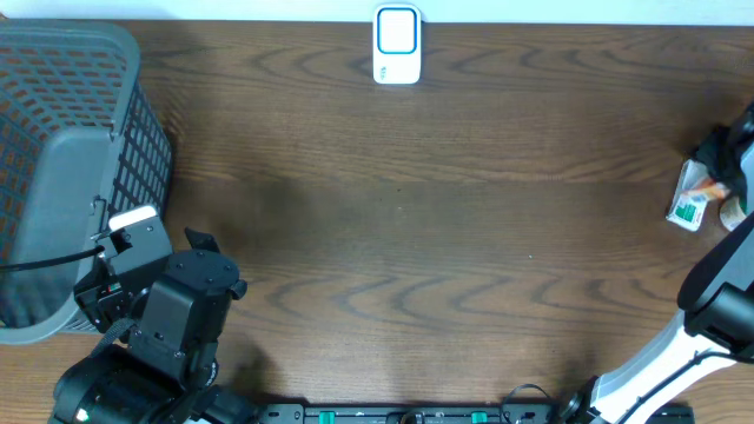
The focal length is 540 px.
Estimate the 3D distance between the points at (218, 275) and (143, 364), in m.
0.093
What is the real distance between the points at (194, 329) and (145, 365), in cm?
5.0
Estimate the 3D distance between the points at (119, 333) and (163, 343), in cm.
14.2
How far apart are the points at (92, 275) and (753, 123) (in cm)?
76.1
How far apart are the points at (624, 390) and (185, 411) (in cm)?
49.4
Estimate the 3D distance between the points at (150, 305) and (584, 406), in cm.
55.4
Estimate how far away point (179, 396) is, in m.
0.431
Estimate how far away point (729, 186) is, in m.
0.805
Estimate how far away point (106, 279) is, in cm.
51.7
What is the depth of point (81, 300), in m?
0.515
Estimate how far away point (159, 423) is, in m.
0.393
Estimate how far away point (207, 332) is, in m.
0.442
